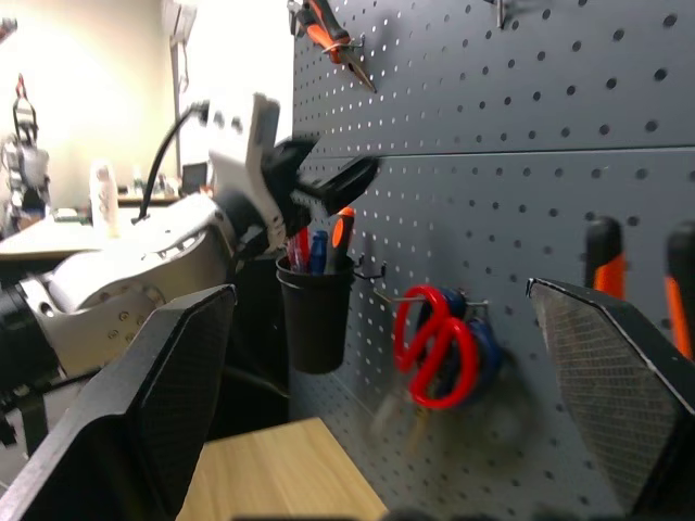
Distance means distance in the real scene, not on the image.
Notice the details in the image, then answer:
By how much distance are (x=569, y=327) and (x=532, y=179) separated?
0.20m

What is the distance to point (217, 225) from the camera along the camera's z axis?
27.3cm

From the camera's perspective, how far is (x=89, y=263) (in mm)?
249

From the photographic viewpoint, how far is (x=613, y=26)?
0.714 ft

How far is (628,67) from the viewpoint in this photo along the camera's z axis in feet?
0.69

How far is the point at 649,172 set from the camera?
0.21m

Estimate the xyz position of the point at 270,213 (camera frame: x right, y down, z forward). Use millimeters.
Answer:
(-48, -33, 294)

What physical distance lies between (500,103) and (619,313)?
24.6 cm

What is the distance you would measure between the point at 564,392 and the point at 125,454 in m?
0.08

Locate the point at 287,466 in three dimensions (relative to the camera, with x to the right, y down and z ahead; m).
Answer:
(-0.067, 0.254, 0.529)

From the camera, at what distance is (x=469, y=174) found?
0.32 m

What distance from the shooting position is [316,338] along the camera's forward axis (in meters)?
0.42

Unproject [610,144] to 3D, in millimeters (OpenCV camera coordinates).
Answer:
(142, -62, 222)

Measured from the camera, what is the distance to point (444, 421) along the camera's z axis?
0.36 meters

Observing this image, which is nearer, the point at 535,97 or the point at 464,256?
the point at 535,97

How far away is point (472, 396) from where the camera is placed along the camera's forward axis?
0.29 m

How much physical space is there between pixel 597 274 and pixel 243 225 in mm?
207

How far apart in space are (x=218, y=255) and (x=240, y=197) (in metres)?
0.04

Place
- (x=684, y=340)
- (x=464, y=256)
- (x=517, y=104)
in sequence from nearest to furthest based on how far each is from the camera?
(x=684, y=340)
(x=517, y=104)
(x=464, y=256)

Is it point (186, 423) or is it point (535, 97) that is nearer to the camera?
point (186, 423)

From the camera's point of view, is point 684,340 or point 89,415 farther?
point 684,340

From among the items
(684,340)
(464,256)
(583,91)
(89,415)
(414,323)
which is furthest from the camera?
(414,323)

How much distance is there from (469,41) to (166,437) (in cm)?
32.7
